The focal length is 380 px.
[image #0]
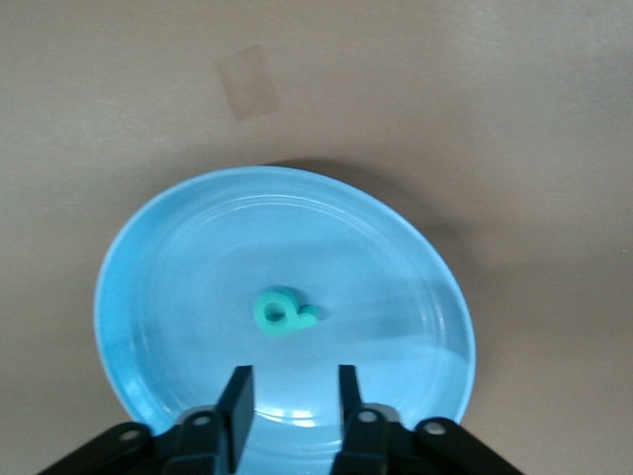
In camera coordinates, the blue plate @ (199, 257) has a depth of 198 mm.
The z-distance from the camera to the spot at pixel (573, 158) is 168 mm.
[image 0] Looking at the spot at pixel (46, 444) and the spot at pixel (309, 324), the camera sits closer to the spot at pixel (309, 324).
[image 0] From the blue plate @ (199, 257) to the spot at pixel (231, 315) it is 37 mm.
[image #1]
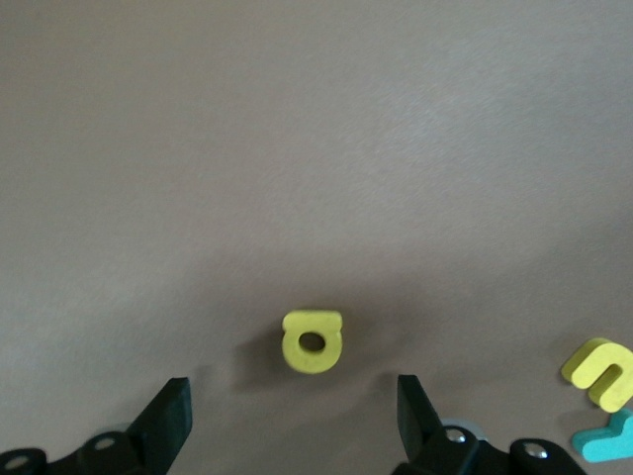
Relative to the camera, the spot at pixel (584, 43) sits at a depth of 152 mm.
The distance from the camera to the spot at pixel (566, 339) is 157 mm.
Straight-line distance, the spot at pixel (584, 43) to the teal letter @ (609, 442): 160 mm.
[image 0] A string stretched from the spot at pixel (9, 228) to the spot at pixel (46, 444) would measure 162 mm.
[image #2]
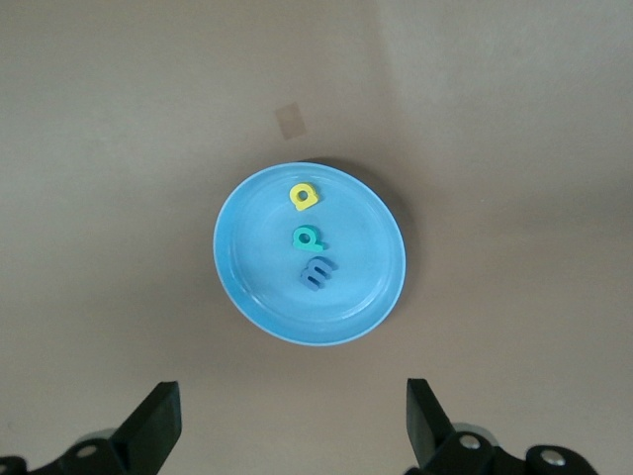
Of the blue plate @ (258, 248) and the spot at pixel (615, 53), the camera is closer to the spot at pixel (615, 53).
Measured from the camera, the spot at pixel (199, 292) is 452 mm away.
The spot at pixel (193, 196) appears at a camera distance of 409 mm.
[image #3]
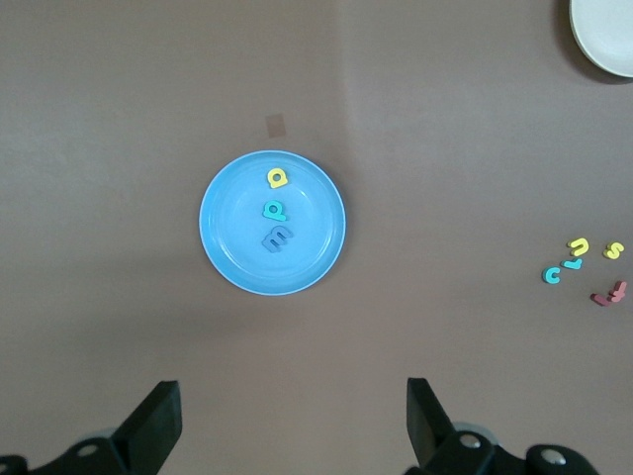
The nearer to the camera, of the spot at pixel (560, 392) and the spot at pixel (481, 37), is the spot at pixel (481, 37).
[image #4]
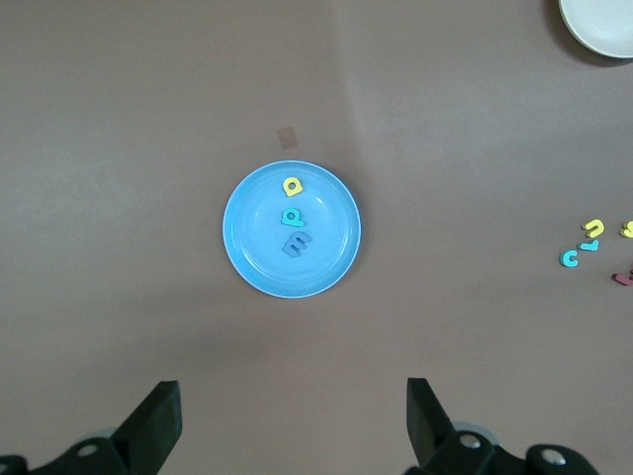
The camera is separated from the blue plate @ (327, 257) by 568 mm.
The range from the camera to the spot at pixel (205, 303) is 583 mm.
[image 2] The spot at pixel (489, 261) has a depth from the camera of 369 mm.
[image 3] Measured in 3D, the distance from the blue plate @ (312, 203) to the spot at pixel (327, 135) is 96 mm.
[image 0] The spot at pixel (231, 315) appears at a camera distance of 210 mm.
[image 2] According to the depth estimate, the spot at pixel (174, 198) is 415 mm from the camera.
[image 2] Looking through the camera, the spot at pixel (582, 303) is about 365 mm away.
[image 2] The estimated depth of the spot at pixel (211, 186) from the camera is 401 mm.
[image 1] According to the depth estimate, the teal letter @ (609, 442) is 151 mm from the camera.
